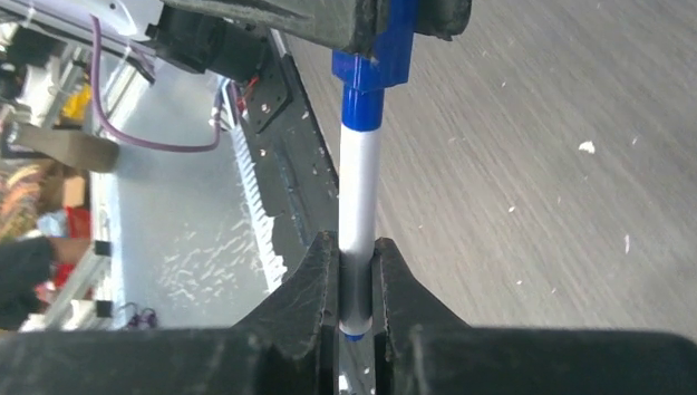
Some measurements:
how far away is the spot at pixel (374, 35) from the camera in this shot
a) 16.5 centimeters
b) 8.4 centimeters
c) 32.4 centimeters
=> b
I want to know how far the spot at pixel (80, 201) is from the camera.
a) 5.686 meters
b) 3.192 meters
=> b
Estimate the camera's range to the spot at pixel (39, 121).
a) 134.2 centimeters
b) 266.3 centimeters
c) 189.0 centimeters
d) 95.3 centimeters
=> a
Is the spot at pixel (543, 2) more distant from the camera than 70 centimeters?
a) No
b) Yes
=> a
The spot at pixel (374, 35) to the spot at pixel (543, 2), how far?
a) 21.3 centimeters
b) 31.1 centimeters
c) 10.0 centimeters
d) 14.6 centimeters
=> b
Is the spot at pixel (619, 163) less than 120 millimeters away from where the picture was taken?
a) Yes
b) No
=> b
